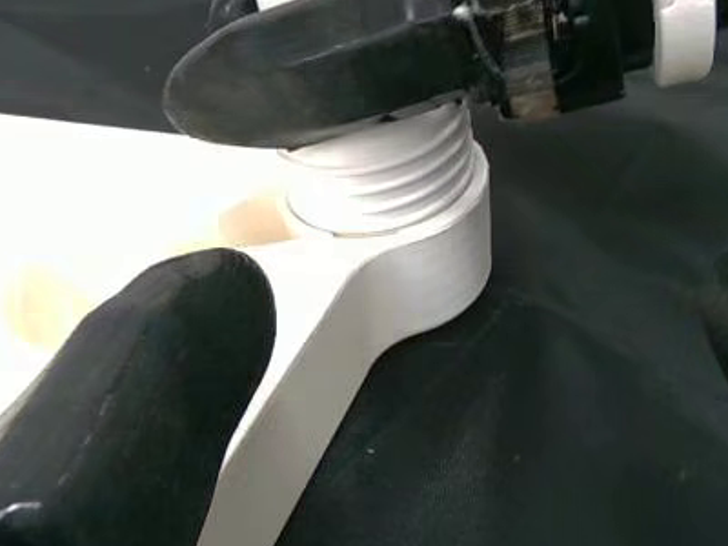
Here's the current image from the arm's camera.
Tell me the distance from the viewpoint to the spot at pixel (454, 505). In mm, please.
roughly 181 mm

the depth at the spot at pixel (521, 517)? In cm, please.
roughly 17.5 cm

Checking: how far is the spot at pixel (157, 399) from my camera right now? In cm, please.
roughly 7.1 cm

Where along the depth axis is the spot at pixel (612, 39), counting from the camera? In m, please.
roughly 0.124 m

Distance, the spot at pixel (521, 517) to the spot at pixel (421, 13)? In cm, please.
roughly 11.8 cm

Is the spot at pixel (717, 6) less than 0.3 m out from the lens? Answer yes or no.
yes

